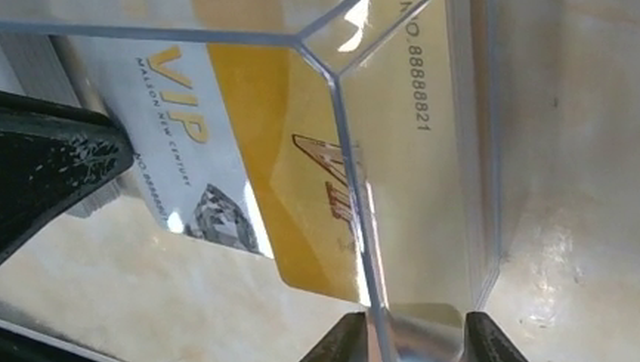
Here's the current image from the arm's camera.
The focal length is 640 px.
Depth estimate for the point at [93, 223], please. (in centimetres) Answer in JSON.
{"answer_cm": 26.7}
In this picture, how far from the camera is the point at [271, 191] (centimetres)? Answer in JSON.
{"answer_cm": 15.7}
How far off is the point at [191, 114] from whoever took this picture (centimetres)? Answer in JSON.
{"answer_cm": 16.4}
